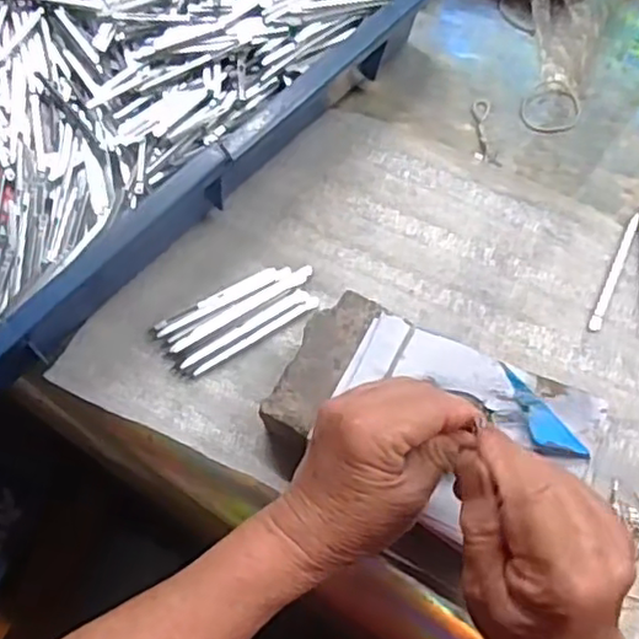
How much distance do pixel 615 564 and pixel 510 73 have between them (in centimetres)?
36.6

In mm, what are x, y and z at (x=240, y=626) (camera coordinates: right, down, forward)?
(-36, 136, 312)

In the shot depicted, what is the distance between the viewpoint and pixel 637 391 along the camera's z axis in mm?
450

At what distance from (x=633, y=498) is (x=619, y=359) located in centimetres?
8.3

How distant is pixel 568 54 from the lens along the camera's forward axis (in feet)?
1.726

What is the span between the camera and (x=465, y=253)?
47.6 cm

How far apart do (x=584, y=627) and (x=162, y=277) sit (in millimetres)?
301

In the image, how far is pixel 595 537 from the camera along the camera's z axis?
0.279m

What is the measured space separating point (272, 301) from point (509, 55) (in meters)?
0.252

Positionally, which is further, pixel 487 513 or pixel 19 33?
pixel 19 33

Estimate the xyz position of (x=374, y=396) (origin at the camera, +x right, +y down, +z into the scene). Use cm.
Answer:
(2.4, 3.5, 33.1)

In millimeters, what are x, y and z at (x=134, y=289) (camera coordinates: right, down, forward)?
(-118, -19, 449)

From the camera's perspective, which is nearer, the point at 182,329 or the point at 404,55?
the point at 182,329

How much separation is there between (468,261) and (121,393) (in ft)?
0.768

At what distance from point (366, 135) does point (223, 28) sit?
11.8cm

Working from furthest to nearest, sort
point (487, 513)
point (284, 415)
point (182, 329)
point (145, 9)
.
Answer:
1. point (145, 9)
2. point (182, 329)
3. point (284, 415)
4. point (487, 513)

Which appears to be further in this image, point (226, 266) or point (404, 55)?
point (404, 55)

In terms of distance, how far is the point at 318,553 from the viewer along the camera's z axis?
323 mm

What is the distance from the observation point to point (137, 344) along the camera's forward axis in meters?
0.438

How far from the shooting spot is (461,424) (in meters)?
0.336

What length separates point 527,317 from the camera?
463 millimetres

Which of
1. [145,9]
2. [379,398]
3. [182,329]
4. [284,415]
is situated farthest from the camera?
[145,9]

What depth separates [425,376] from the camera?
40.5 cm
